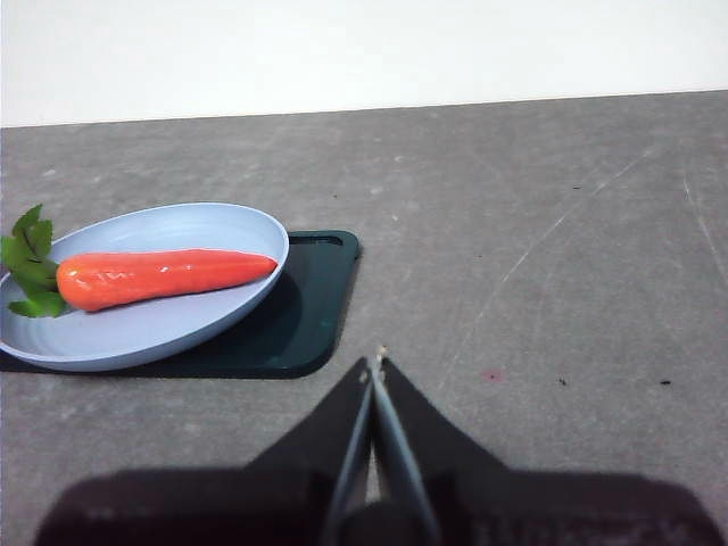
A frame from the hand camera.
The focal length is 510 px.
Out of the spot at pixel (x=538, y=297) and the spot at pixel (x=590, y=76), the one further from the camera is the spot at pixel (x=590, y=76).
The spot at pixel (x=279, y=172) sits 23 in from the camera.
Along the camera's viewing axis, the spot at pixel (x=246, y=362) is 12 in out.
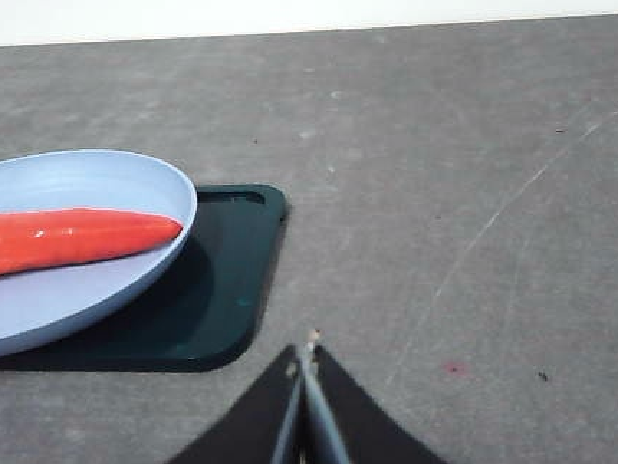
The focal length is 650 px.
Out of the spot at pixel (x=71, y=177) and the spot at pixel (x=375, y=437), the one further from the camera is the spot at pixel (x=71, y=177).
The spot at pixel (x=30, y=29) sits 31 in from the camera.
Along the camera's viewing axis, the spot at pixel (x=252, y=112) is 22 in out.
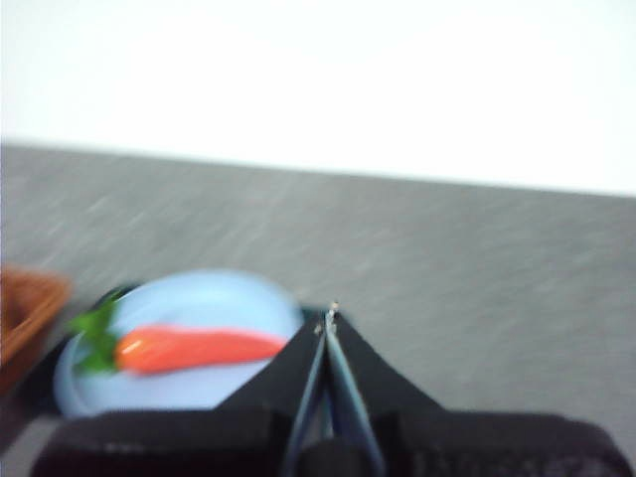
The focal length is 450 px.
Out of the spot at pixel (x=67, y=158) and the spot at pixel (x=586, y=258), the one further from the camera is the spot at pixel (x=67, y=158).
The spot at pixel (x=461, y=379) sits 16 in from the camera.
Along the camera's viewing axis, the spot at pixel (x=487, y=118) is 28 in out.
